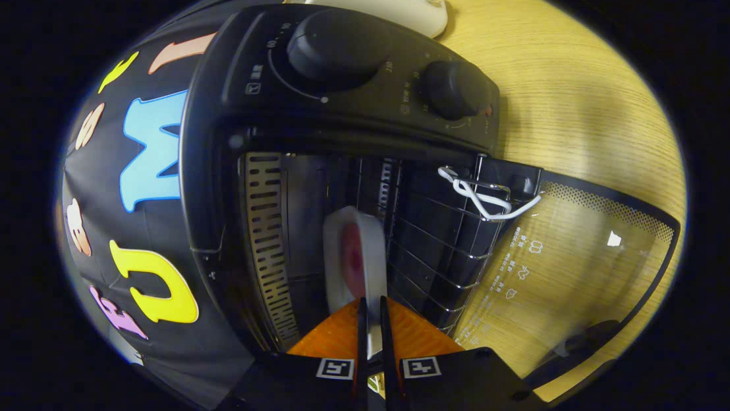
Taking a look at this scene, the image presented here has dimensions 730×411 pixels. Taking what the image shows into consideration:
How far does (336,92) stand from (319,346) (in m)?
0.123

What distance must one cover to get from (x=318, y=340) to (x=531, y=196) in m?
0.144

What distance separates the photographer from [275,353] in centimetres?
6.1

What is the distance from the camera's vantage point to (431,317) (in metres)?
0.161

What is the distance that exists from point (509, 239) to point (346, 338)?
145mm

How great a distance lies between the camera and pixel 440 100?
8.5 centimetres

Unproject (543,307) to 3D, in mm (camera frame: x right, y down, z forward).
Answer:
(140, 90, 106)

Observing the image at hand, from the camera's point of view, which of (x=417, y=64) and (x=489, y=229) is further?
(x=489, y=229)

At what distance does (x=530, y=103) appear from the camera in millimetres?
116

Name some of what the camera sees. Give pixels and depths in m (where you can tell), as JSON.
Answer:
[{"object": "black toaster oven", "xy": [342, 95], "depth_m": 0.071}, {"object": "wooden table", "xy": [574, 102]}, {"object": "white cord", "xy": [481, 198]}, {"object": "white plate", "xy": [335, 235]}, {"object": "wire rack", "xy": [435, 247]}, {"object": "slotted oven wall", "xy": [267, 247]}]

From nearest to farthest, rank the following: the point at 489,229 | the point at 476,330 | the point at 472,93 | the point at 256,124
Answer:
the point at 256,124
the point at 472,93
the point at 489,229
the point at 476,330

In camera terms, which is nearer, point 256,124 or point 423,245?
point 256,124

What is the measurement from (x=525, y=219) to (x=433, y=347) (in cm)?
12.7

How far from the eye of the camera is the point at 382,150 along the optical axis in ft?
0.304

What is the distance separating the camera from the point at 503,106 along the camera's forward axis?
0.139m

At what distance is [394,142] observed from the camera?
0.092m

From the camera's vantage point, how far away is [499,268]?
0.149m

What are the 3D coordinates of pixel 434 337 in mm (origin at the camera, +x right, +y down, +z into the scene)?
(34, 74, 83)
